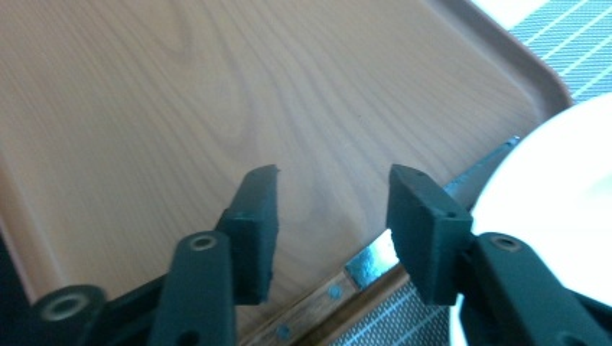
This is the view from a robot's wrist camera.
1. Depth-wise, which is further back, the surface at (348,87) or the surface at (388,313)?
Ranking the surface at (348,87) and the surface at (388,313) by depth, the farther comes out as the surface at (348,87).
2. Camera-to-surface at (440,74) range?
Measured from the camera, the surface at (440,74) is 17.2 cm away.
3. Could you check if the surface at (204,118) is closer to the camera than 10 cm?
no
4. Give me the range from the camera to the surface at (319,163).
From the viewpoint of this photo, the surface at (319,163) is 16.2 cm away.
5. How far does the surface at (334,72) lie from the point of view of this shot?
From the look of it, the surface at (334,72) is 17.6 cm from the camera.
